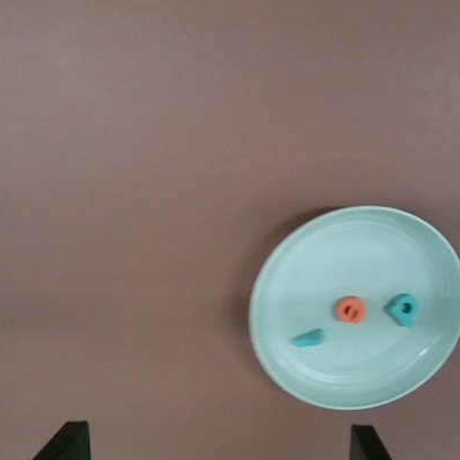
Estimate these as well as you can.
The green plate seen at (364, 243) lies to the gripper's right.
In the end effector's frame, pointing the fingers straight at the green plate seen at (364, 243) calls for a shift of 113 mm to the right and 59 mm up.
